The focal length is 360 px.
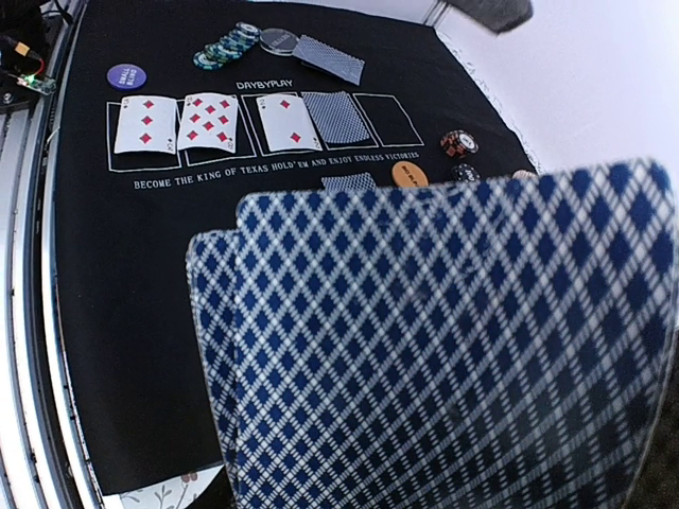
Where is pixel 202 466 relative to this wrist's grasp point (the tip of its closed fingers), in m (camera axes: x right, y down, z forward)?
(-0.100, 0.099, 0.119)

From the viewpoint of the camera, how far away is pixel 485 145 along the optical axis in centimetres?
52.3

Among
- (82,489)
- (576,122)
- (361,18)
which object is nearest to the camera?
(82,489)

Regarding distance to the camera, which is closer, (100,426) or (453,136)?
(100,426)

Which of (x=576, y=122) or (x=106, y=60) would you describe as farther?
(x=576, y=122)

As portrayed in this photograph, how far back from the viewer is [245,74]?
39.8 cm

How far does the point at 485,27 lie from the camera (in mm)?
90

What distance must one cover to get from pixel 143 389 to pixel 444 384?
239 millimetres

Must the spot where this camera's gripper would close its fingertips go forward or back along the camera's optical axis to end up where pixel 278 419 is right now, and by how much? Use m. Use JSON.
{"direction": "back", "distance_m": 0.043}

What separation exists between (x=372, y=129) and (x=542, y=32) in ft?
1.388

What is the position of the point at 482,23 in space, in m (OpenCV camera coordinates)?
(0.043, -0.070, 0.089)

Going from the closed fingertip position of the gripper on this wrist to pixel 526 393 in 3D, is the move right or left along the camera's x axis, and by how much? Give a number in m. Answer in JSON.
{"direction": "right", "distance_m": 0.024}

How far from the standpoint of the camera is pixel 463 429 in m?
0.046

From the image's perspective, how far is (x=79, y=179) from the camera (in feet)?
0.826

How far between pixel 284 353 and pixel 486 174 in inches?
19.81

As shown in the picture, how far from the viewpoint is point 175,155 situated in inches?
12.29

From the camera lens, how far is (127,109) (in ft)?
0.999

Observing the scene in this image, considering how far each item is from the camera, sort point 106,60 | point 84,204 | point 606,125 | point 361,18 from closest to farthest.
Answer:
point 84,204
point 106,60
point 606,125
point 361,18

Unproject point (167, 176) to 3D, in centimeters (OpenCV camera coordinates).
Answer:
(-15.9, -7.0, 30.0)

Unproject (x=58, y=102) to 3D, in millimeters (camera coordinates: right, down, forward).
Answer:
(-300, -160, 279)

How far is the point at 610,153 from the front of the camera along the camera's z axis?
0.465 meters

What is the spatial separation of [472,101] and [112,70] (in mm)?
561

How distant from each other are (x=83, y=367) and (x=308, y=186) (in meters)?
0.261

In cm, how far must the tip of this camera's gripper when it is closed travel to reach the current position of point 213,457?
18.3

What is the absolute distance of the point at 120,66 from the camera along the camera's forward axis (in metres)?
0.322

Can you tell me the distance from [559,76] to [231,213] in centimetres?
59.2

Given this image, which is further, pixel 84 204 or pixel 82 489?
pixel 84 204
